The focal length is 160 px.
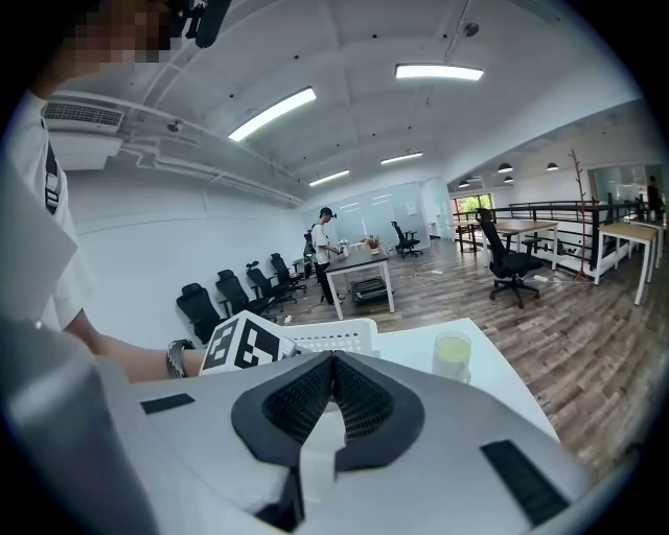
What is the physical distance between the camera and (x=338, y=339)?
0.307m

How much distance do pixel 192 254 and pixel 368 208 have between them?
4.799m

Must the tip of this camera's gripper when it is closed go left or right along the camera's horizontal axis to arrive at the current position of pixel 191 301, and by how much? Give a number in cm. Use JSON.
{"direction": "left", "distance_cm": 192.5}

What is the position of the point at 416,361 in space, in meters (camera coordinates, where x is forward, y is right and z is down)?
(0.407, 0.245, 0.268)

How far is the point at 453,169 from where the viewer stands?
3.570 m

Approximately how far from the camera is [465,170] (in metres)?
3.094

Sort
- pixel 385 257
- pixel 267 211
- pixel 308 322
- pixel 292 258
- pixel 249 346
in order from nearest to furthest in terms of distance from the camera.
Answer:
pixel 249 346
pixel 385 257
pixel 308 322
pixel 267 211
pixel 292 258

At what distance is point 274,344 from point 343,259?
226.9 cm

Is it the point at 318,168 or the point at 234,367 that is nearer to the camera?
the point at 234,367

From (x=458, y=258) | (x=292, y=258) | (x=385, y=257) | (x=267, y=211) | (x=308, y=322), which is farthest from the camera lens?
(x=292, y=258)

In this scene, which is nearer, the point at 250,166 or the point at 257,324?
the point at 257,324

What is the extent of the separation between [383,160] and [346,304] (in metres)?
3.773

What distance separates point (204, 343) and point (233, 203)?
2.732 meters

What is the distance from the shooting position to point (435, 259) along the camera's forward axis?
11.532 ft

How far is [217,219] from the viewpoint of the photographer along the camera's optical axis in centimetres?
247.4

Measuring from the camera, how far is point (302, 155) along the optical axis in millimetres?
3712

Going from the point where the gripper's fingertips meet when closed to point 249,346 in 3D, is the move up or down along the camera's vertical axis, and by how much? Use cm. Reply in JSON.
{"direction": "down", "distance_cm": 2.3}

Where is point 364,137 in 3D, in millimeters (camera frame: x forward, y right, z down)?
(3468, 791, -3632)

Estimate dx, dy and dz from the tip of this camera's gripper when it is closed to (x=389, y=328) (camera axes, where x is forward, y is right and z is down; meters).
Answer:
(1.610, 0.636, 0.603)

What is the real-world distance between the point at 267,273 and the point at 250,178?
2322mm

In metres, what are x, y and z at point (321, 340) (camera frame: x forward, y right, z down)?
(0.316, -0.028, 0.144)

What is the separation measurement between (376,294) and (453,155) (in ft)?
15.235

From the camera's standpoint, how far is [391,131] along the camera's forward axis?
10.786 ft

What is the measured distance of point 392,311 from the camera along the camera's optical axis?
6.579 ft

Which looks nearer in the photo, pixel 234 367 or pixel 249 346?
pixel 234 367

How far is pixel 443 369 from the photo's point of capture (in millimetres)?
265

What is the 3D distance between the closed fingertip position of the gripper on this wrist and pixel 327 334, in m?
0.219
